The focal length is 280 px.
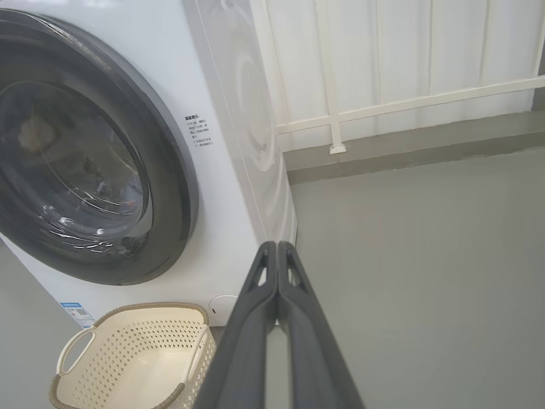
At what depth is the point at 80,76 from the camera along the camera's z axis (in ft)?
1.230

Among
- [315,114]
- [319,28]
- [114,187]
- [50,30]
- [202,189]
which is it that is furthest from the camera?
[315,114]

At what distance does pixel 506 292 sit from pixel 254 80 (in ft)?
2.394

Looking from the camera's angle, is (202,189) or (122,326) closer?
(202,189)

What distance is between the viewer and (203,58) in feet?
1.274

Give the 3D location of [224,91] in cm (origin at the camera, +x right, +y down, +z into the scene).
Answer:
(-7.5, -17.5, 44.5)

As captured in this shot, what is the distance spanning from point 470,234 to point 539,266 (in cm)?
17.2

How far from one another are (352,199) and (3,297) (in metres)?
1.446

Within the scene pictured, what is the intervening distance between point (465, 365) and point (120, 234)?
69.9 centimetres

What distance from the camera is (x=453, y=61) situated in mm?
1162

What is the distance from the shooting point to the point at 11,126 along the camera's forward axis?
0.490 metres

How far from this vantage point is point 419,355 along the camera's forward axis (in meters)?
0.510

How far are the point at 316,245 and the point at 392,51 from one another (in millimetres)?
887

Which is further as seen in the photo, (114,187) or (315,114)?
(315,114)

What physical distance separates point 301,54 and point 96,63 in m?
1.052

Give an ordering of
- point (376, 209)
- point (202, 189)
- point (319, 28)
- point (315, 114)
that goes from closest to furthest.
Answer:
point (202, 189)
point (376, 209)
point (319, 28)
point (315, 114)

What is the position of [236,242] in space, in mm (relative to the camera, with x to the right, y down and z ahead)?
(-68, 71, 515)

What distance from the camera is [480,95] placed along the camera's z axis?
116.2 cm

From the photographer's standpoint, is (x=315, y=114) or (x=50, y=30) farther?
(x=315, y=114)

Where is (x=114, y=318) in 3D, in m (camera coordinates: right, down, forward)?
(-0.369, 0.265, 0.619)

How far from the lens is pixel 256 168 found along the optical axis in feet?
1.858

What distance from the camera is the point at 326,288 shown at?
71.7cm

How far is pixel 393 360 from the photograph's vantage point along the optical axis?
514 mm
